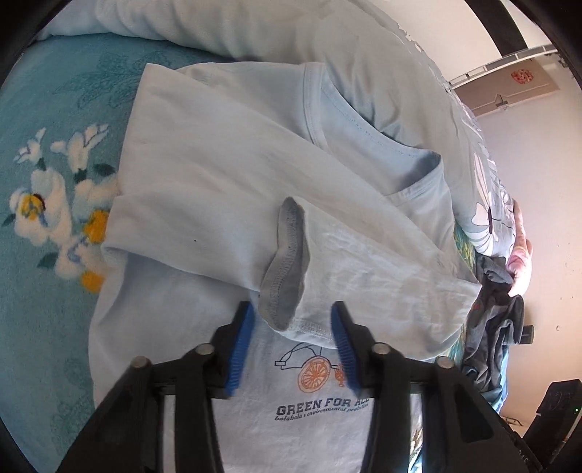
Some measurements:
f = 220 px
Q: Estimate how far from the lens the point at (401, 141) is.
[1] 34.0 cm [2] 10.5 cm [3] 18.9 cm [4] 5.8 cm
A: [3]
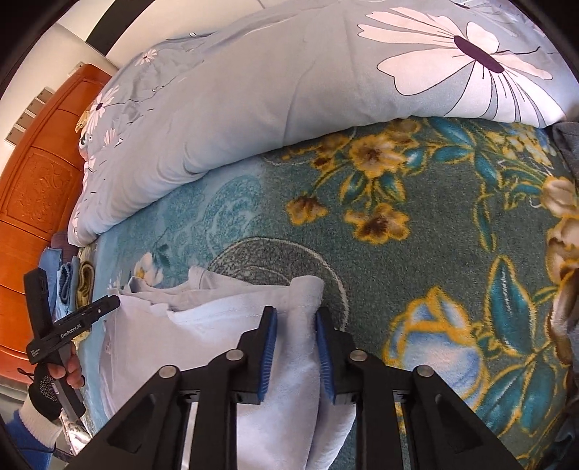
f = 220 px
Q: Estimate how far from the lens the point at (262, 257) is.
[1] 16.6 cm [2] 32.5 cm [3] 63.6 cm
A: [1]
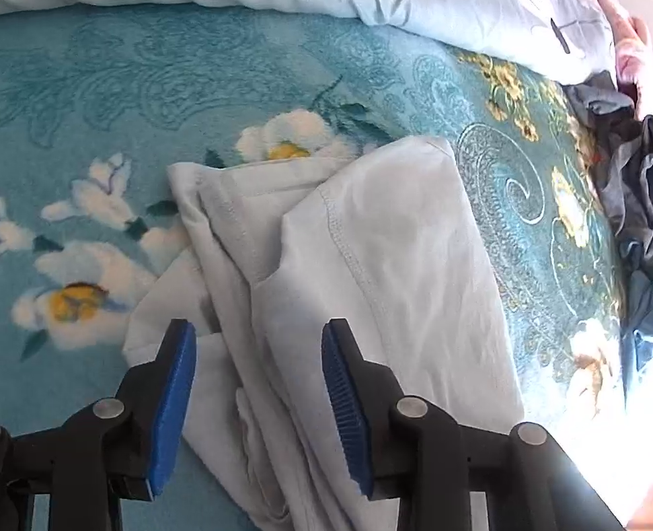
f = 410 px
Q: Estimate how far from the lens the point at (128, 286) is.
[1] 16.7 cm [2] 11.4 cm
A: [1]
